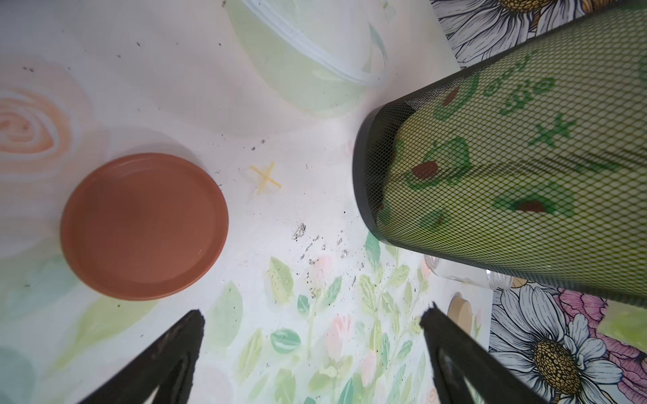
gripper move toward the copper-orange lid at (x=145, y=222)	left 9.7cm, up 1.8cm, forward 4.6cm
